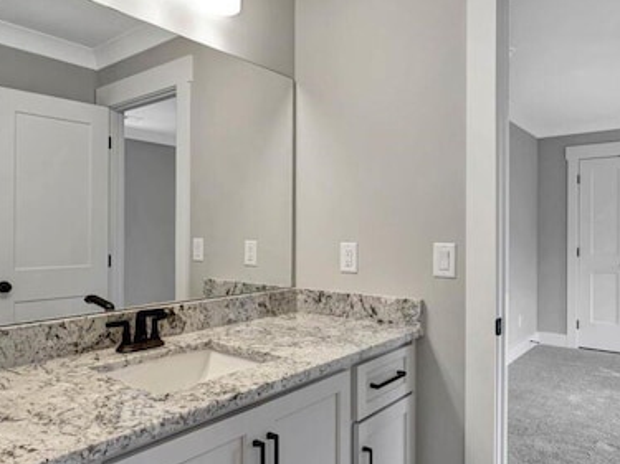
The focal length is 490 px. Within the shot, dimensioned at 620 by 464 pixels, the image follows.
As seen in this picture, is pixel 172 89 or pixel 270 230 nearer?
pixel 172 89

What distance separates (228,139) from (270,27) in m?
0.52

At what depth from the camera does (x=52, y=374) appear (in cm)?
113

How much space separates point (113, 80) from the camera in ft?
4.93

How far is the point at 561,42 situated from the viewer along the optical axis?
3.41 metres

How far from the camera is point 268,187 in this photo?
6.96 ft

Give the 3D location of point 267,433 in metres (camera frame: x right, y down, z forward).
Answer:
(-0.11, 0.48, 1.17)

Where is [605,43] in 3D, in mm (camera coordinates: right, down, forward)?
(1826, -1193, 3465)

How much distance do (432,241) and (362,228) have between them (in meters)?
0.28

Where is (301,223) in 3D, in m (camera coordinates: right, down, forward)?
(-0.05, -0.04, 2.18)

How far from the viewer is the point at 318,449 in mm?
1353

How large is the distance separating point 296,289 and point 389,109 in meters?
0.83

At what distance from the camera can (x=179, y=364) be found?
1479 mm

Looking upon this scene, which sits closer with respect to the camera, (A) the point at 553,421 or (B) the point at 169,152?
(B) the point at 169,152

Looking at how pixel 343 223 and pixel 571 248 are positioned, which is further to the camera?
pixel 571 248

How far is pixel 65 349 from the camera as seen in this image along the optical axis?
1286 millimetres

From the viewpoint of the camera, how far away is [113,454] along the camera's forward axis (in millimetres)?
812

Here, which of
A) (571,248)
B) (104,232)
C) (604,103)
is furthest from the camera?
(571,248)

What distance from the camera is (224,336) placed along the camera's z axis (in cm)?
166

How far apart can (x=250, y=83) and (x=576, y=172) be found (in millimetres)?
5050

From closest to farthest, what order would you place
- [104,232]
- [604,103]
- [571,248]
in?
[104,232]
[604,103]
[571,248]

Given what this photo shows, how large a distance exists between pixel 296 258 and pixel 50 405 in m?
1.38

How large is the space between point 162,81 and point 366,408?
128 centimetres
